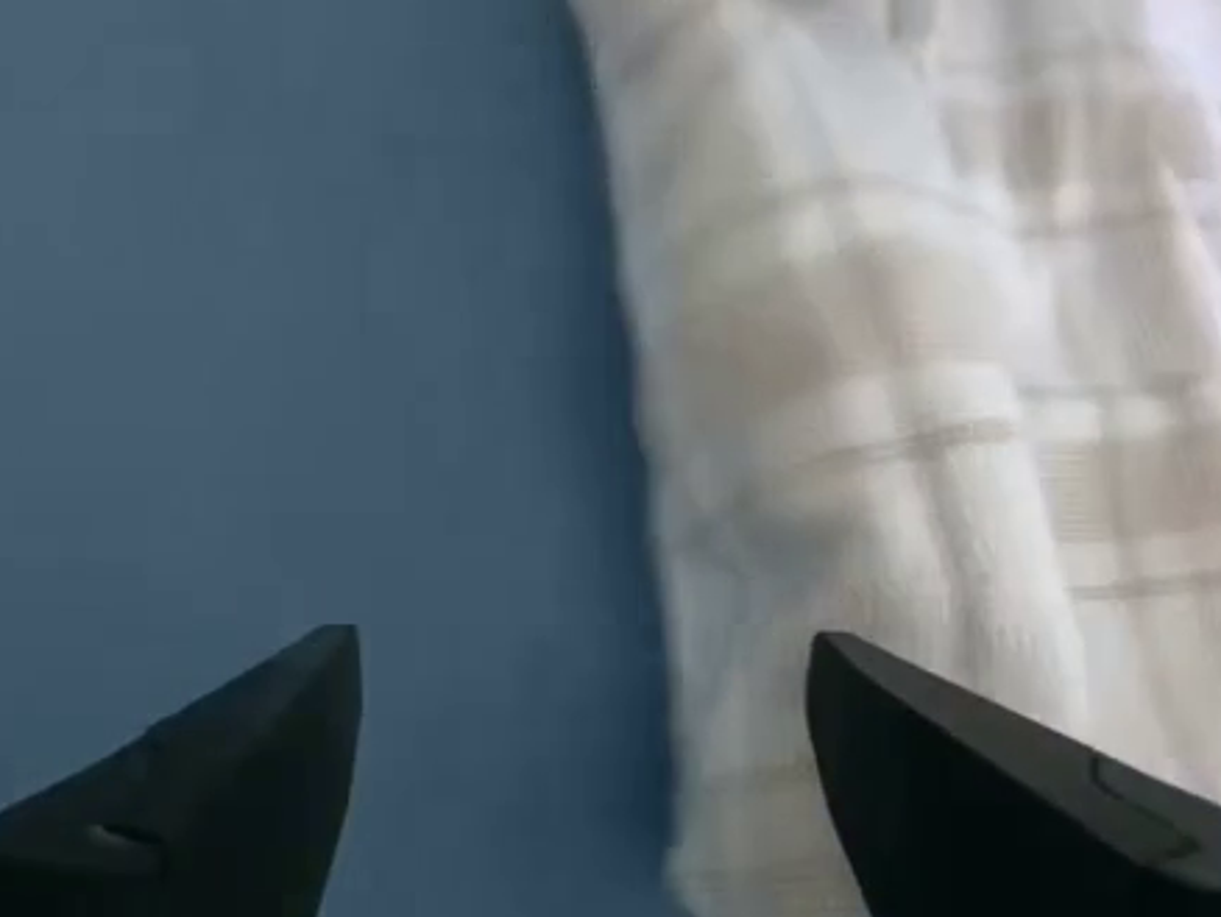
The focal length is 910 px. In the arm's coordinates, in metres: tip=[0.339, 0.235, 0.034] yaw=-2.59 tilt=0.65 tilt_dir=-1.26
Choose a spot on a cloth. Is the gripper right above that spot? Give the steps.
Cloth: at (1010, 218)
Where the gripper would land: (527, 686)
Offset right in the image ≈ 0.105 m
Offset up in the image ≈ 0.101 m
Image right, in the arm's axes = (cos(yaw), sin(yaw)) = (cos(-2.59), sin(-2.59)) = (-0.852, -0.524)
Image up, in the arm's axes = (-sin(yaw), cos(yaw)) = (0.524, -0.852)
Move = offset right × image right + offset up × image up = 0.105 × (-0.852, -0.524) + 0.101 × (0.524, -0.852) = (-0.037, -0.141) m
New position = tip + move = (0.339, 0.235) + (-0.037, -0.141) = (0.302, 0.094) m
Distance to move = √((-0.037)² + (-0.141)²) = 0.146 m
Lined up (within 0.02 m)? 0.146 ≥ 0.02, so no
